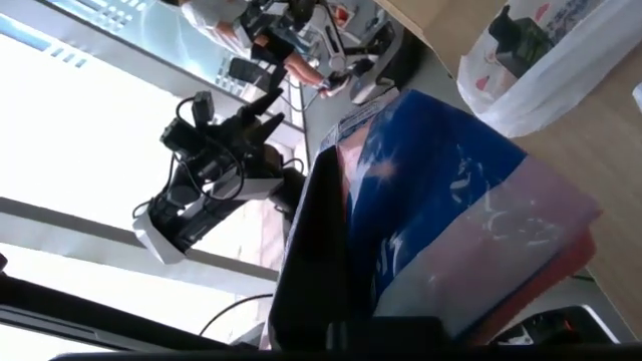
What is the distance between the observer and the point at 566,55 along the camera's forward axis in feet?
1.355

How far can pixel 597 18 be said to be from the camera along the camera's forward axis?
1.262ft

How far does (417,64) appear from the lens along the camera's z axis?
2.099m

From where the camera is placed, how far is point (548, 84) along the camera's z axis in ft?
1.451

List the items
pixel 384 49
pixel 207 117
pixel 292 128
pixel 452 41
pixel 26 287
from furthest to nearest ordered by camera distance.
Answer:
pixel 292 128 → pixel 384 49 → pixel 452 41 → pixel 207 117 → pixel 26 287

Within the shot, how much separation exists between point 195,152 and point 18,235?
1452 mm

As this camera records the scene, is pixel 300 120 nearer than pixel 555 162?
No

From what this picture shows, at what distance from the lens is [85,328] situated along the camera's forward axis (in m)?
0.319

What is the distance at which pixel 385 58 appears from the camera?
204.6 centimetres

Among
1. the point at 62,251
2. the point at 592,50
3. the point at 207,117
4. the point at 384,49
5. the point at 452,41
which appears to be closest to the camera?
the point at 592,50

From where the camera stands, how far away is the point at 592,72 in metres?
0.433

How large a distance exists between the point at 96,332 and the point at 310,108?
3.238 metres

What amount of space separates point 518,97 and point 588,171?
0.133m

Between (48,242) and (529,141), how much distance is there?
192.2 centimetres

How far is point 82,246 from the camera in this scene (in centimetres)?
158.8

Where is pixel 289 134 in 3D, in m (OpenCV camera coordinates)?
(-0.312, -0.450, 3.329)

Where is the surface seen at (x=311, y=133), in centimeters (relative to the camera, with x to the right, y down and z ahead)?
(-8.4, -43.9, 318.0)

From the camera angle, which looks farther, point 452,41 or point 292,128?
point 292,128

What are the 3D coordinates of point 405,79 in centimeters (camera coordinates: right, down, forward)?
(54.5, -63.4, 208.4)

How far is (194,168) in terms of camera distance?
59.0 centimetres

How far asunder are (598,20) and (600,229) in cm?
24.8

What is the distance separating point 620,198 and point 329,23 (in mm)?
1900

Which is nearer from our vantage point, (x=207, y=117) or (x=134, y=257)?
(x=207, y=117)
